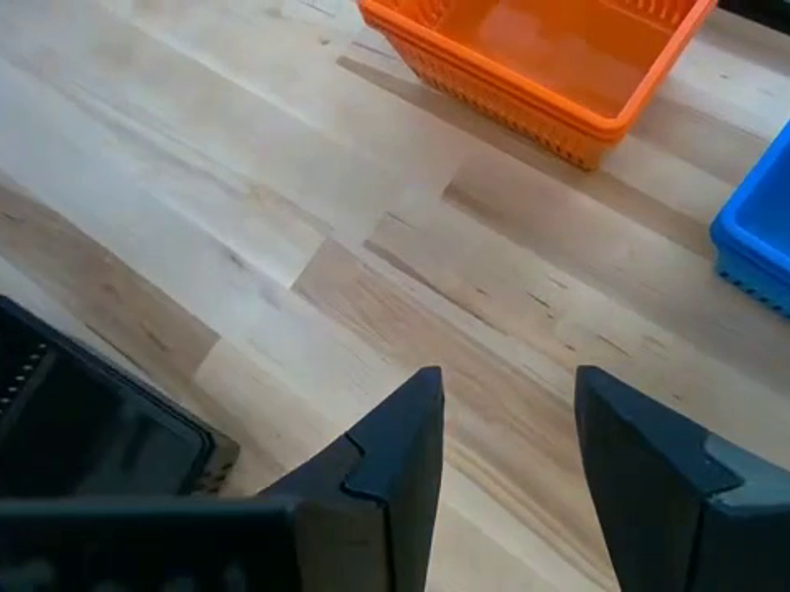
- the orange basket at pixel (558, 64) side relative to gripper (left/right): Right
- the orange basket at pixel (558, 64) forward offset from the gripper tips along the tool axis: 0.251 m
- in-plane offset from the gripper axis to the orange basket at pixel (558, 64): 0.046 m to the right; 0.075 m up
